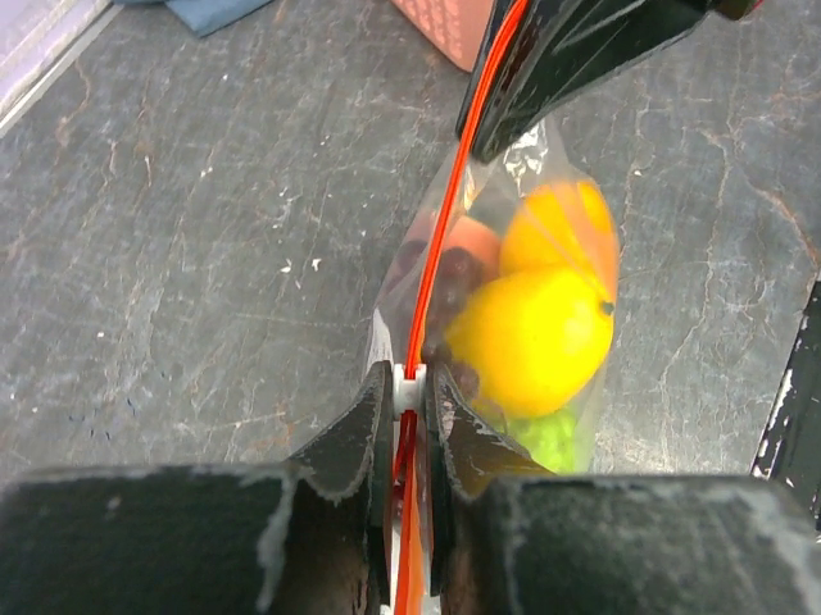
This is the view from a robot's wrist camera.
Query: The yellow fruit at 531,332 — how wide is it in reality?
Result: 6.5 centimetres
